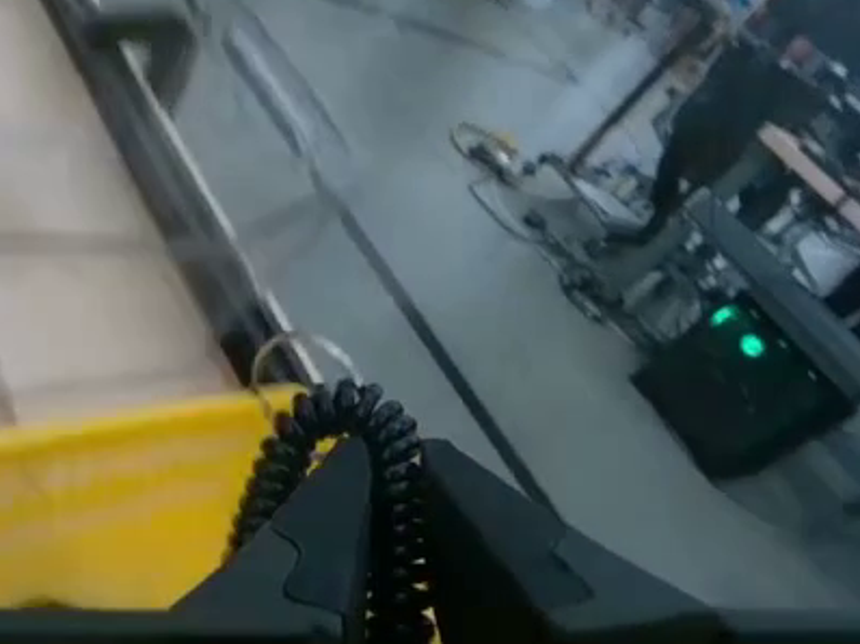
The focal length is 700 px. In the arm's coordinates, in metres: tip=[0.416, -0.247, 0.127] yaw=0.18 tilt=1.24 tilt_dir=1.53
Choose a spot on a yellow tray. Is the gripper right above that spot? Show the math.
Yellow tray: pixel (3, 521)
Going straight down, the gripper lands: below the picture
Offset right in the picture ≈ -0.043 m
Offset up in the picture ≈ 0.035 m
Picture right, in the arm's axes = (cos(yaw), sin(yaw)) = (cos(0.18), sin(0.18)) = (0.984, 0.179)
Picture up, in the arm's axes = (-sin(yaw), cos(yaw)) = (-0.179, 0.984)
Move = offset right · picture right + offset up · picture up = -0.043 · (0.984, 0.179) + 0.035 · (-0.179, 0.984) = (-0.049, 0.027) m
Goal = tip + move = (0.416, -0.247) + (-0.049, 0.027) = (0.367, -0.220) m
Length of the move = √((-0.049)² + 0.027²) = 0.056 m
Lined up (within 0.02 m)? 0.056 ≥ 0.02, so no
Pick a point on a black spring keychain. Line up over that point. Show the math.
Black spring keychain: pixel (396, 545)
Going straight down, the gripper lands: below the picture
Offset right in the picture ≈ -0.001 m
Offset up in the picture ≈ -0.015 m (as if seen from straight overhead; perspective puts the point's pixel above the landing spot)
Picture right, in the arm's axes = (cos(yaw), sin(yaw)) = (cos(0.18), sin(0.18)) = (0.984, 0.179)
Picture up, in the arm's axes = (-sin(yaw), cos(yaw)) = (-0.179, 0.984)
Move = offset right · picture right + offset up · picture up = -0.001 · (0.984, 0.179) + (-0.015) · (-0.179, 0.984) = (0.002, -0.015) m
Goal = tip + move = (0.416, -0.247) + (0.002, -0.015) = (0.418, -0.262) m
Length of the move = √(0.002² + (-0.015)²) = 0.015 m
Lined up before moving (within 0.02 m)? 0.015 < 0.02, so yes
